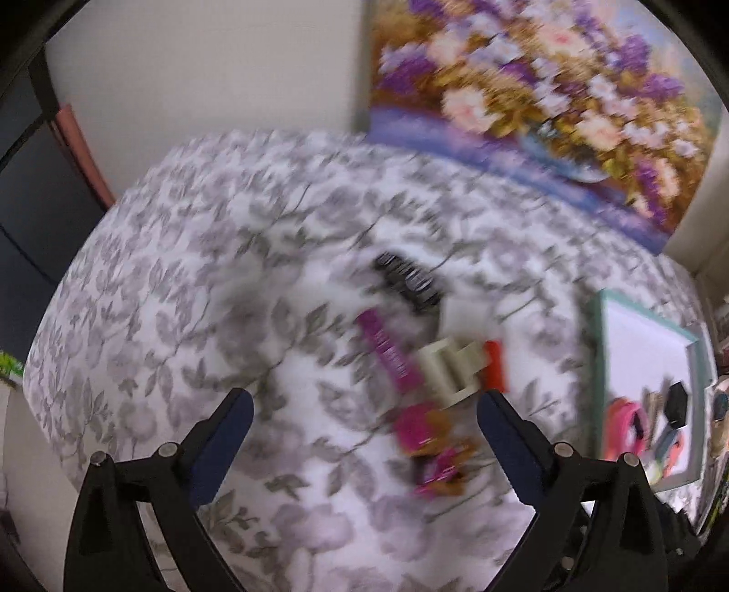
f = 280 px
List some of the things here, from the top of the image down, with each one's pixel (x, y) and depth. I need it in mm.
black patterned object: [418, 287]; 243 mm
beige plastic part: [451, 370]; 212 mm
red plastic object: [493, 376]; 206 mm

